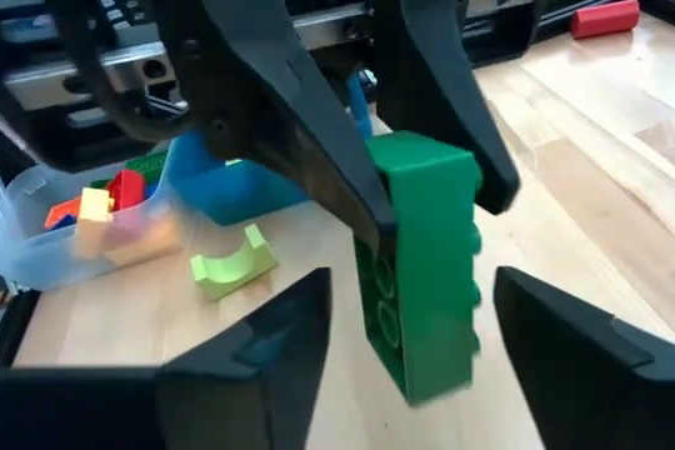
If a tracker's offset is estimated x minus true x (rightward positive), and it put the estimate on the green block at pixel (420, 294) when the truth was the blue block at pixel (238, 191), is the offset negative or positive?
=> Positive
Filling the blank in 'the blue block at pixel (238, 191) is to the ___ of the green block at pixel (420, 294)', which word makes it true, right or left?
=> Left
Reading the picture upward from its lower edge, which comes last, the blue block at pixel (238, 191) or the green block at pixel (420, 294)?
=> The blue block
